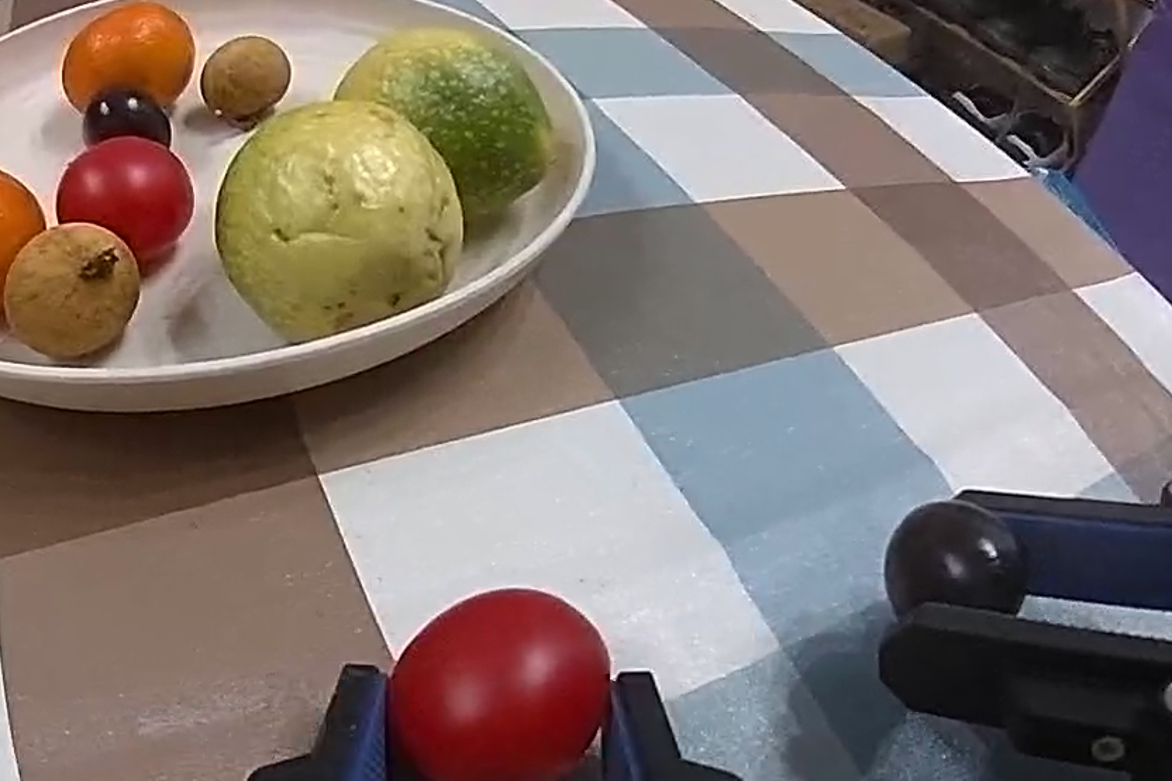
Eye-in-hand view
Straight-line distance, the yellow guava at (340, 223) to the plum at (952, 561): 143 millimetres.
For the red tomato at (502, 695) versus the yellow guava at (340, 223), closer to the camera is the red tomato.
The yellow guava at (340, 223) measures 57 millimetres across.
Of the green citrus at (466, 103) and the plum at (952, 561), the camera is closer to the plum.
